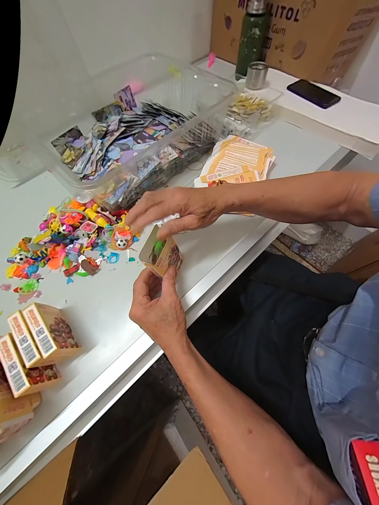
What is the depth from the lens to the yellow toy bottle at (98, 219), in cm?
41.0
